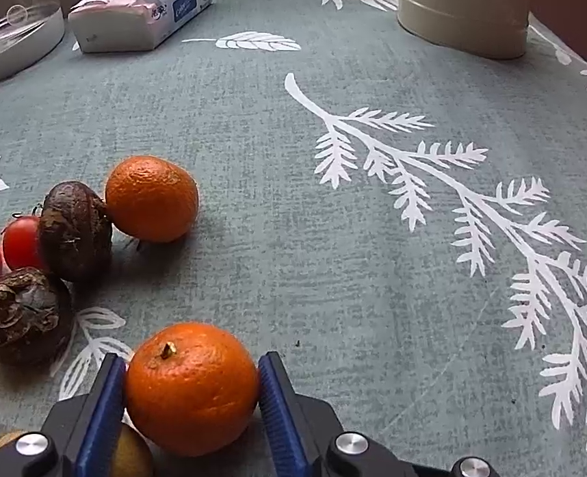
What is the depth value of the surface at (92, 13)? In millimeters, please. approx. 311 mm
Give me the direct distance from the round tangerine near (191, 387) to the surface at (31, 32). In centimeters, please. approx. 43.5 cm
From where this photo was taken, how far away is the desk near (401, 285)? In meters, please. approx. 0.157 m
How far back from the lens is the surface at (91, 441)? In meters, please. approx. 0.072 m
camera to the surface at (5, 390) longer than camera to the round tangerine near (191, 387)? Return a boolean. true
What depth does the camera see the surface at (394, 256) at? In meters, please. approx. 0.165 m
